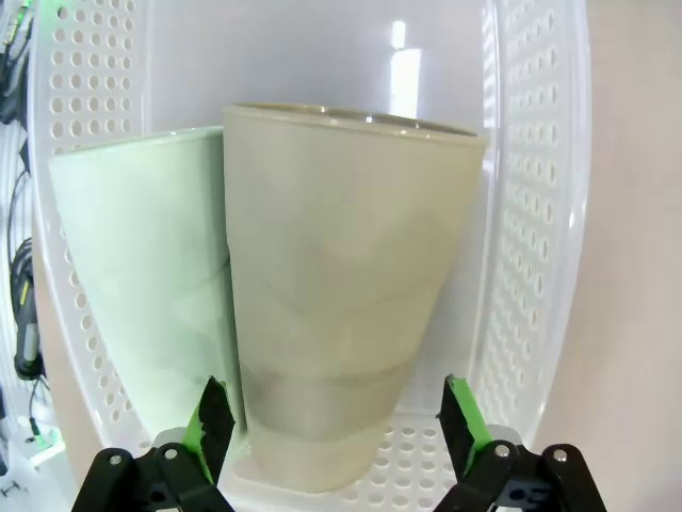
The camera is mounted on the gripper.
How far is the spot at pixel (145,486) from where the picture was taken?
8.0 cm
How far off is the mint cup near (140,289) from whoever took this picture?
12.2 cm
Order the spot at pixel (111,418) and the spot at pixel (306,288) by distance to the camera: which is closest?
The spot at pixel (306,288)
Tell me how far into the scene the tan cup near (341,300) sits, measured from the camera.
10.9 cm
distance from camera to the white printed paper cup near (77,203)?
I can't tell, because I don't see any white printed paper cup.
